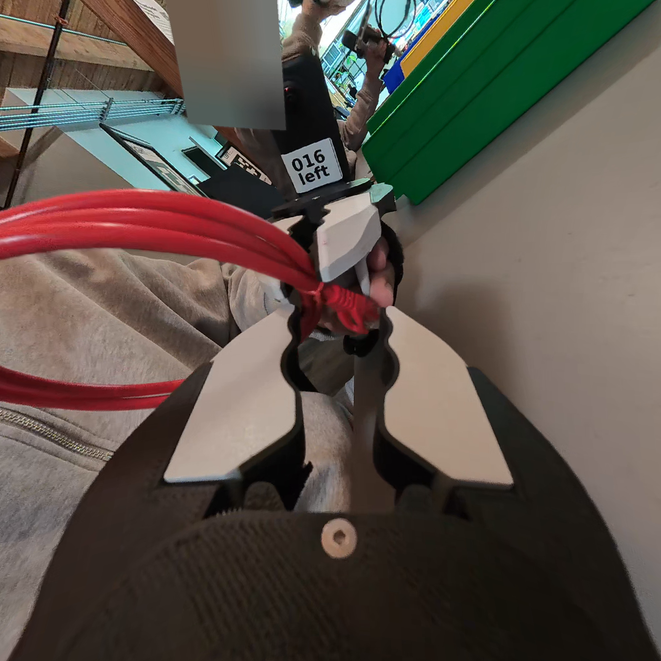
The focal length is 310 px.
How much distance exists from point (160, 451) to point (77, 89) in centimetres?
589.0

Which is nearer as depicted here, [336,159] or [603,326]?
[603,326]

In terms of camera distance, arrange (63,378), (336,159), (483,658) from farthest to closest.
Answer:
(63,378) > (336,159) > (483,658)

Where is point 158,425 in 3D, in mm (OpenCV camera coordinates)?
(-41, 23, 76)

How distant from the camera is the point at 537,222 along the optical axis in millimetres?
206

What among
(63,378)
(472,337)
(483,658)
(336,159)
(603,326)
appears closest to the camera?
(483,658)

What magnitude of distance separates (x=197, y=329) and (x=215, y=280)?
0.071 metres

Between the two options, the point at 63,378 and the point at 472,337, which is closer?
the point at 472,337

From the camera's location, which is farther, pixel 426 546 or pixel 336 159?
pixel 336 159

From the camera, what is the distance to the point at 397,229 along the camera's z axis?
0.399 meters

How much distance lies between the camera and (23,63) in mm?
3184

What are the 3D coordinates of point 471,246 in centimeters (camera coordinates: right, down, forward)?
(11.8, -7.1, 25.0)

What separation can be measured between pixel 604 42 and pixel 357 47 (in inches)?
35.91

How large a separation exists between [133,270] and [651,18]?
1.769 ft

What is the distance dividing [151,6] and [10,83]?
124.34 inches

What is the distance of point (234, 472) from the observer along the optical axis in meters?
0.065

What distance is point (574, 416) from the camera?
0.123 meters

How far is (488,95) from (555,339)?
0.297 m

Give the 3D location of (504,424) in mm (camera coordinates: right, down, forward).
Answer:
(44, 23, 75)

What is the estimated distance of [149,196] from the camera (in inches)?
3.15

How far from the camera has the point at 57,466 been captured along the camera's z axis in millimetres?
204

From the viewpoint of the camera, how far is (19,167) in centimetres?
350.1

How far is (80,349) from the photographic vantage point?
10.17 inches
